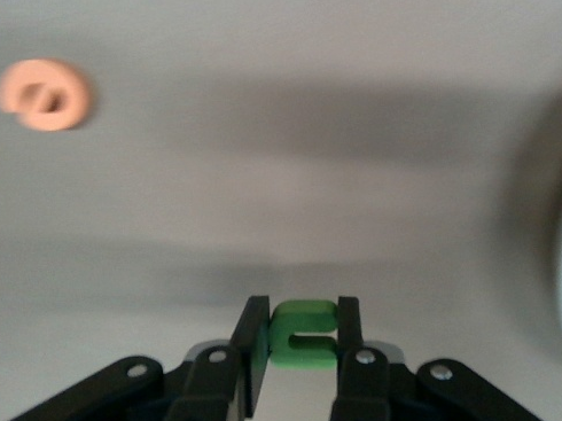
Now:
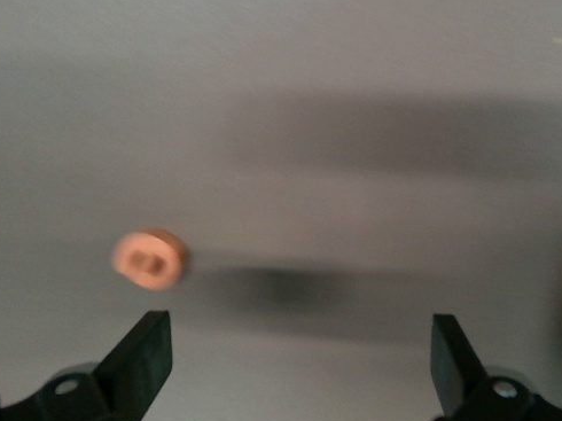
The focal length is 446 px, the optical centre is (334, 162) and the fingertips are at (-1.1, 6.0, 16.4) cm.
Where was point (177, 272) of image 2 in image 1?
[80, 109]
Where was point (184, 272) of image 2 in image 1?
[90, 110]
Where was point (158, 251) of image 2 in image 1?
[59, 83]
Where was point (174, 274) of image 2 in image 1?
[76, 111]
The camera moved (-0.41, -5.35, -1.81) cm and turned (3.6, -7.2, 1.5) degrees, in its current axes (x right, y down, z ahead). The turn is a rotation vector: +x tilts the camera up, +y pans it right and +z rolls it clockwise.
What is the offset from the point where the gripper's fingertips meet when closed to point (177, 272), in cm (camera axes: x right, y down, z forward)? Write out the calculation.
Same point in image 1: (80, 109)
Lens distortion: small
With the camera's turn undone = (80, 109) rotated by (-3.6, 7.2, -1.5) degrees = (150, 145)
Disparity in y = 145 - 272 = -127 px
Pixels from centre = 145 - 162 = -17 px
Depth = (focal length * move down - pixels from centre * move ahead) / disparity = (446 * (-5.35) - (-17) * (-1.81)) / (-127) = (-2386.1 - 30.77) / (-127) = -2416.87 / (-127) = 19.0 cm
Right of the camera = (x - centre x) * depth / focal length = (177 - 334) * 19.0 / 446 = -6.7 cm
Down from the camera = (y - centre y) * depth / focal length = (272 - 162) * 19.0 / 446 = 4.7 cm
Offset = (right, down, depth) - fingertips = (-6.7, 4.7, 19.0) - (-1.1, 6.0, 16.4) = (-5.6, -1.3, 2.6) cm
If I closed now, would that point be between the fingertips? no
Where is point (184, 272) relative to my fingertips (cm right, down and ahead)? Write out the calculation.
Same point in image 1: (90, 110)
Lens distortion: small
With the camera's turn undone = (90, 110) rotated by (-3.6, 7.2, -1.5) degrees = (159, 146)
Disparity in y = 146 - 272 = -126 px
Pixels from centre = 146 - 162 = -16 px
Depth = (focal length * move down - pixels from centre * move ahead) / disparity = (446 * (-5.35) - (-16) * (-1.81)) / (-126) = (-2386.1 - 28.96) / (-126) = -2415.06 / (-126) = 19.2 cm
Right of the camera = (x - centre x) * depth / focal length = (184 - 334) * 19.2 / 446 = -6.5 cm
Down from the camera = (y - centre y) * depth / focal length = (272 - 162) * 19.2 / 446 = 4.7 cm
Offset = (right, down, depth) - fingertips = (-6.5, 4.7, 19.2) - (-1.1, 6.0, 16.4) = (-5.4, -1.3, 2.8) cm
If I closed now, would that point be between the fingertips? no
